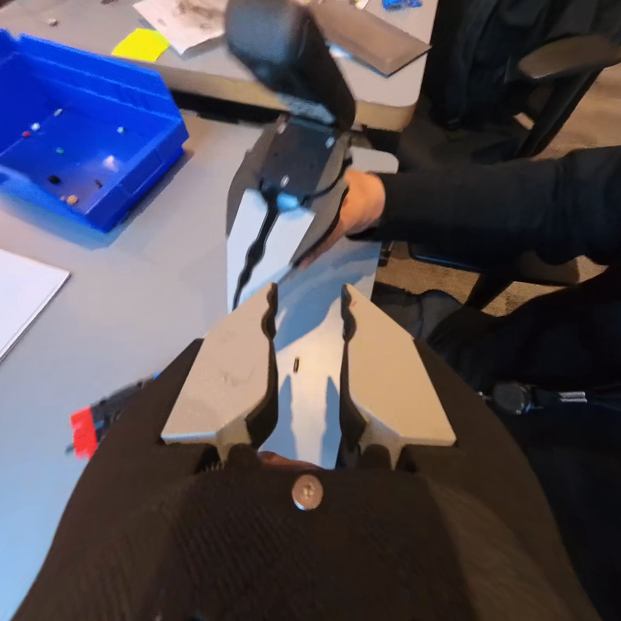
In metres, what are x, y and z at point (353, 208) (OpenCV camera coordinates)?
(0.038, -0.091, 0.231)

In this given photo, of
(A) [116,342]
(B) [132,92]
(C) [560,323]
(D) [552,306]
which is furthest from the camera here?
(B) [132,92]

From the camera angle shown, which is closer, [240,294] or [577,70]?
[240,294]

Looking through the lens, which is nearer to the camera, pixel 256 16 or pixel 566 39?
pixel 256 16

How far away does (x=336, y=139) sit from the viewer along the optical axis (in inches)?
7.42

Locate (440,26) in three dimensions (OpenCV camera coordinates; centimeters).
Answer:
(36.1, -79.0, 72.5)

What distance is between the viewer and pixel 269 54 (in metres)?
0.116

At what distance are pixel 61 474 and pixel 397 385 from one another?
34.2 centimetres

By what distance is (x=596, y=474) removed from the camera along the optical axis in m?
0.176

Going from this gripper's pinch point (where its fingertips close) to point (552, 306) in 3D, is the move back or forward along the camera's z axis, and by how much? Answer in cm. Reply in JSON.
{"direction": "forward", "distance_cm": 11.0}

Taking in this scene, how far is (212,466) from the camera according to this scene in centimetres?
6.3

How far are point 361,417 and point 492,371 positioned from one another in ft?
0.920

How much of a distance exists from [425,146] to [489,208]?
665 millimetres

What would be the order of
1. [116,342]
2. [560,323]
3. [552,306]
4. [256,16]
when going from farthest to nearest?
[116,342] → [552,306] → [560,323] → [256,16]

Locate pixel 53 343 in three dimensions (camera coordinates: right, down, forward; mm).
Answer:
(-295, 37, 299)

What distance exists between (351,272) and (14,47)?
607mm

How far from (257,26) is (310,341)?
248 millimetres

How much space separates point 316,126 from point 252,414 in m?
0.204

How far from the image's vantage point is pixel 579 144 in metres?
1.447

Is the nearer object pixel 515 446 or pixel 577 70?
pixel 515 446

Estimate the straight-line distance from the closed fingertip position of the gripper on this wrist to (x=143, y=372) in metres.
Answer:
0.242

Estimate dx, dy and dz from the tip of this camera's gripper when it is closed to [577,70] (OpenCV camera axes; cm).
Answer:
(53.1, -46.4, 36.7)

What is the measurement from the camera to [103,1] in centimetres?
47.7

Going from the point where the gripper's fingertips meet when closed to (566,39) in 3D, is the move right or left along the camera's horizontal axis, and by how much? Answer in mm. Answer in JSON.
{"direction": "right", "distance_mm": 540}

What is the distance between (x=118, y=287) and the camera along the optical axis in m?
0.328

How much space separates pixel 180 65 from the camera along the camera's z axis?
400mm

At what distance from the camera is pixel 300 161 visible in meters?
0.193
